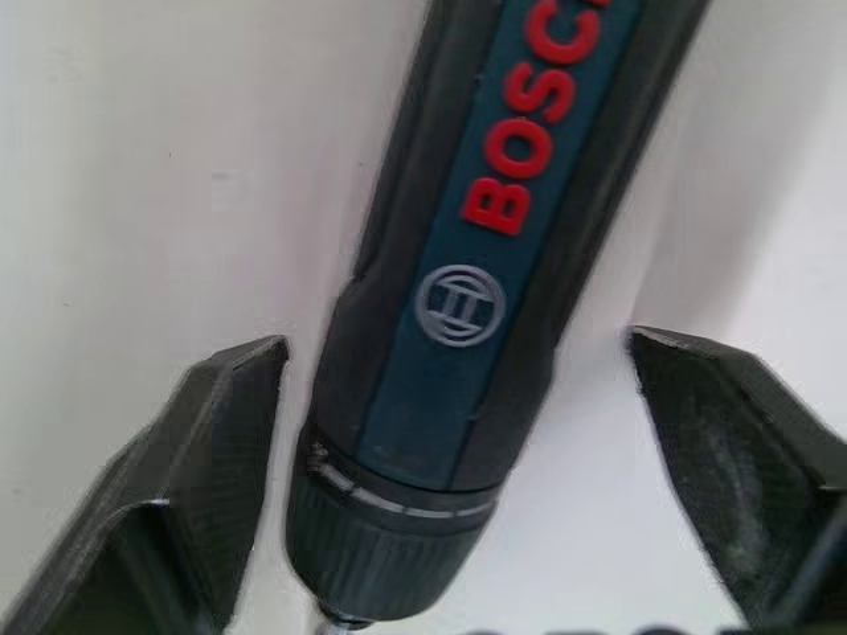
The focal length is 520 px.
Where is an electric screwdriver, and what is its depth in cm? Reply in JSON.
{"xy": [534, 98], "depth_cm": 6.5}
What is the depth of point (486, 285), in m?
0.073
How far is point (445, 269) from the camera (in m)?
0.072
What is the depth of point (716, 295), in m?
0.103
